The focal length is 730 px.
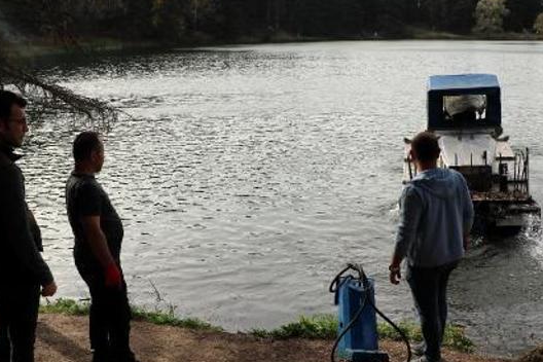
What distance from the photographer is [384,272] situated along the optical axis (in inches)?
595

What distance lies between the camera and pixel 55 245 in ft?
56.9

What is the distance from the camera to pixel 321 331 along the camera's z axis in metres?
8.52

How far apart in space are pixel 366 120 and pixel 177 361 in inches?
1258

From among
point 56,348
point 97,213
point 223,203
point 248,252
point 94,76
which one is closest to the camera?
point 97,213

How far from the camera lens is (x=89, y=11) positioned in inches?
376

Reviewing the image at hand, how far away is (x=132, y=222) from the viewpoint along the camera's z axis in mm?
19416

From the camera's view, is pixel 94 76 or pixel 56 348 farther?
pixel 94 76

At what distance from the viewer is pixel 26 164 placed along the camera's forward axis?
26444 mm

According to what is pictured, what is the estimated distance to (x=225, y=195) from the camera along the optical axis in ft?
73.3

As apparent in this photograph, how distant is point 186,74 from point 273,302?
49.1 metres

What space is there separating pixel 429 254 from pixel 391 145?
2521cm

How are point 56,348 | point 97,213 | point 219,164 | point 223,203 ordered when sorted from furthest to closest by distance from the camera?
point 219,164 > point 223,203 > point 56,348 > point 97,213

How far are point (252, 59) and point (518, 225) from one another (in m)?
63.2

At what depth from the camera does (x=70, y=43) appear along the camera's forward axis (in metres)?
9.37

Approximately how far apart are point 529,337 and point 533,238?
6.43m

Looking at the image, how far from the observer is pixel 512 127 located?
35.3 metres

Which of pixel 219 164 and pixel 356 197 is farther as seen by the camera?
pixel 219 164

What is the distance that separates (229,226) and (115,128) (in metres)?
17.9

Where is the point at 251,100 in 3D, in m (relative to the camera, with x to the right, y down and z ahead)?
(-1.25, -5.03, 45.74)

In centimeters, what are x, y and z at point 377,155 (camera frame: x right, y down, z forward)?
(422, -100, 2888)

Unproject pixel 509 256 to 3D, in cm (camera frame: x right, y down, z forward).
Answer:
(525, 167, 1598)

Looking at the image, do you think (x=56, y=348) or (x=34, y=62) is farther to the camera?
(x=34, y=62)
